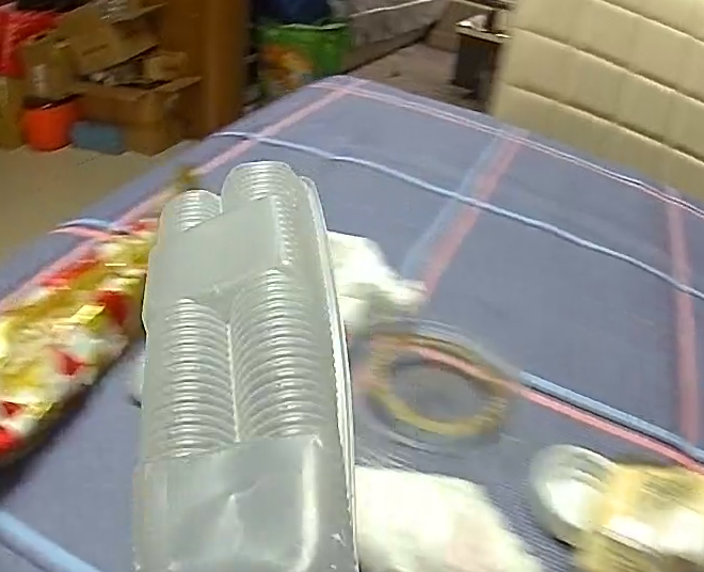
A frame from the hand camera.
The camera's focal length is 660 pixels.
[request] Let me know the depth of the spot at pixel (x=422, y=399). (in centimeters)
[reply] 26.0
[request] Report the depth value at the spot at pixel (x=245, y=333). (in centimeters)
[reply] 15.0
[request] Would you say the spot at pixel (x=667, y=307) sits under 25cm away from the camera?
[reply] no
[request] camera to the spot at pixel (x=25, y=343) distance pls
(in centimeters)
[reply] 23.3
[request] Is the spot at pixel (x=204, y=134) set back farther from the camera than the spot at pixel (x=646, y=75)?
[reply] yes
